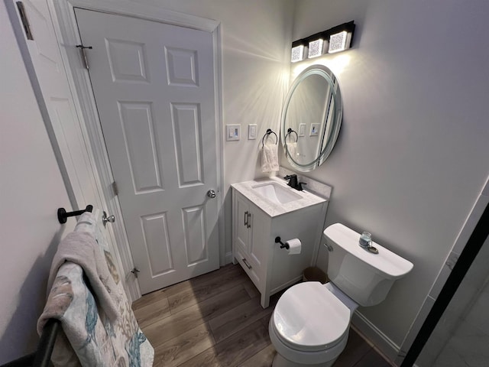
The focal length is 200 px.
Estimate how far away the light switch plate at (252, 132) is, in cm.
167.9
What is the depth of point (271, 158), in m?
1.779
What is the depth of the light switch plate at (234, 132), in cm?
159.2
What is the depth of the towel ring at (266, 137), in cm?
177.5
